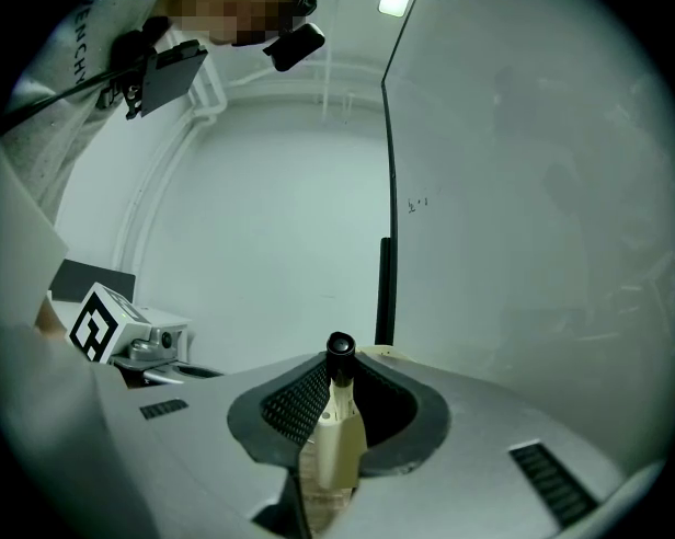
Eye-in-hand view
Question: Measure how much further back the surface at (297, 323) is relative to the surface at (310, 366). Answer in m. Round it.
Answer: 1.2

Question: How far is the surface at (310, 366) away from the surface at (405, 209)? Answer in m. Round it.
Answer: 0.2

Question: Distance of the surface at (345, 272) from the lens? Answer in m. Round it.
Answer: 1.3

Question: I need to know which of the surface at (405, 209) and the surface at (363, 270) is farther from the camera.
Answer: surface at (363, 270)

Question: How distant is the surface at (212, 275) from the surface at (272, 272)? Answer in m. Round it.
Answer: 0.6

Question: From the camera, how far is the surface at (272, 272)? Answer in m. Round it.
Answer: 1.3

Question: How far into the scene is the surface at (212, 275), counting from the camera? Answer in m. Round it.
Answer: 1.3

